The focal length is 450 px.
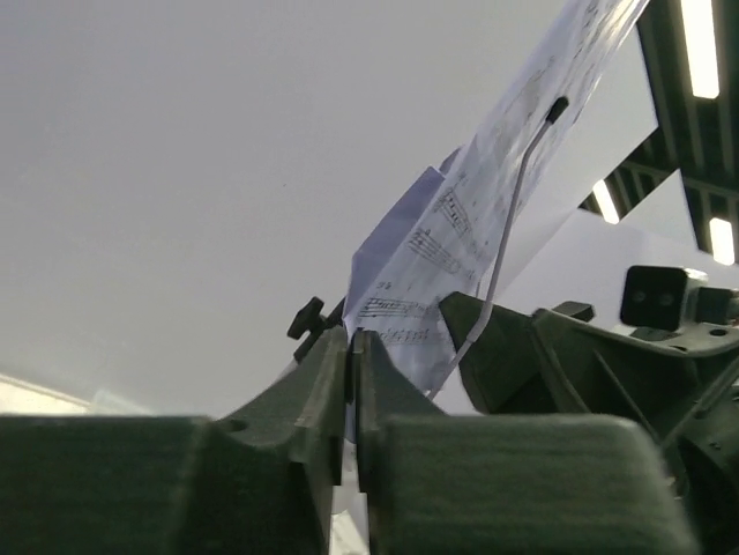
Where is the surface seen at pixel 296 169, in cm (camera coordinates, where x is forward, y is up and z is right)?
(75.1, 18.9, -12.8)

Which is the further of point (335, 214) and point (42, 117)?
point (335, 214)

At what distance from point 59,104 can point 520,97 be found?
2.061 feet

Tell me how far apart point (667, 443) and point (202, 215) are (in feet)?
2.239

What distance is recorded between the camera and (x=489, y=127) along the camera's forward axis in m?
0.157

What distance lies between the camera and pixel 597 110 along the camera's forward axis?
100.3cm

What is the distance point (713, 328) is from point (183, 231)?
688mm

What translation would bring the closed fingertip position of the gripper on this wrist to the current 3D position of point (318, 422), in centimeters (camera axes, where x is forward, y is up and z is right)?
(-7.4, -0.4, -0.2)

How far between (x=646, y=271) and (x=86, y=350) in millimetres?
784

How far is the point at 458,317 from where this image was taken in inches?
9.26

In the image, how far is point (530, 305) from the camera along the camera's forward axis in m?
1.071

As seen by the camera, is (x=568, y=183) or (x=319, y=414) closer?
(x=319, y=414)

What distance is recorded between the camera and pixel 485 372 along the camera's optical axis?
25.1 cm

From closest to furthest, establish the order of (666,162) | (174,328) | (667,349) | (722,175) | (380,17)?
1. (667,349)
2. (380,17)
3. (174,328)
4. (722,175)
5. (666,162)

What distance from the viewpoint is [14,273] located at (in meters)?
0.632

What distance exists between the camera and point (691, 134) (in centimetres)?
288.2

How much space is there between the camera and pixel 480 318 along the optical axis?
234 mm

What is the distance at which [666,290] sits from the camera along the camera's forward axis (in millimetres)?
276

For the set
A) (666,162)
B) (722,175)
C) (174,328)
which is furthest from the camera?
(666,162)

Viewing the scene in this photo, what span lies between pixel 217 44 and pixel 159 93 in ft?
0.338

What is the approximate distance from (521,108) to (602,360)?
108mm

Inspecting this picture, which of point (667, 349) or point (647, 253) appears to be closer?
point (667, 349)

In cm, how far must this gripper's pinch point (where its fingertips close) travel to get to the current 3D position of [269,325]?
74.7

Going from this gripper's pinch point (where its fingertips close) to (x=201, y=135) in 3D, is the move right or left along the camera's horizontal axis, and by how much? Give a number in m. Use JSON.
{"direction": "left", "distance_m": 0.246}

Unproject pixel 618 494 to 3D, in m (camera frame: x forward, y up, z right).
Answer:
(0.031, -0.014, 0.017)

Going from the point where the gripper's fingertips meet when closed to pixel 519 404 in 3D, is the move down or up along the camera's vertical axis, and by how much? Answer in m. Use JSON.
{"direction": "down", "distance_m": 0.050}

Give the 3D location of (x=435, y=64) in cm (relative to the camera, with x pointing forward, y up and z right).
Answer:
(77.6, 37.7, 10.8)
